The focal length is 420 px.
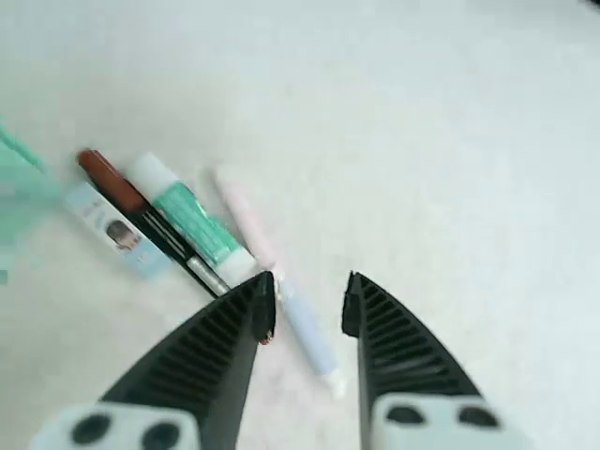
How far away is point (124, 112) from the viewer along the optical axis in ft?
0.812

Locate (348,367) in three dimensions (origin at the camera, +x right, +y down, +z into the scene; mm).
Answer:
(21, 79, 236)

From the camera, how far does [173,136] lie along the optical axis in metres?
0.249

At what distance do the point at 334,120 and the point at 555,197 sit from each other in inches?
5.95

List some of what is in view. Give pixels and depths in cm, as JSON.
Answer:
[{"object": "red-brown pen", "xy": [142, 211], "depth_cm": 23.0}, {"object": "green-and-white marker", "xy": [187, 220], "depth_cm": 22.3}, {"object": "pale pen", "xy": [282, 291], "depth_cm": 23.9}]

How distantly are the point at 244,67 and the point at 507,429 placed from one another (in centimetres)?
24.4

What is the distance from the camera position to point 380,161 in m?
0.263

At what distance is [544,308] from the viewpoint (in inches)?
10.15

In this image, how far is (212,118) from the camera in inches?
10.00

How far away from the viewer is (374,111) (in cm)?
26.9

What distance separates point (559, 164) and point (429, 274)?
0.388 feet

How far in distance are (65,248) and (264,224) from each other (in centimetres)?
10.8

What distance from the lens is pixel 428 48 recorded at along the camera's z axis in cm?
28.4

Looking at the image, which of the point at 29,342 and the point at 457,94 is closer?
the point at 29,342

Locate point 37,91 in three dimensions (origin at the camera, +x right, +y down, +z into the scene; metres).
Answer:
(-0.157, -0.077, 0.244)

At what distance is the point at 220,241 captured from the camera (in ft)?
0.734
